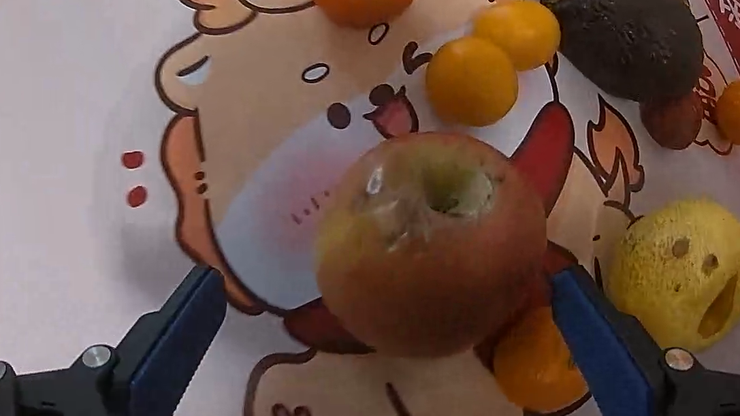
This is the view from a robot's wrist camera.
- Teleop here, how wide is the red apple near [430, 238] so I can set the jaws (cm)?
- approx. 6.3 cm
- Which one is less deep in the scene, the red apple near [430, 238] or the dark avocado near [631, 35]?
- the red apple
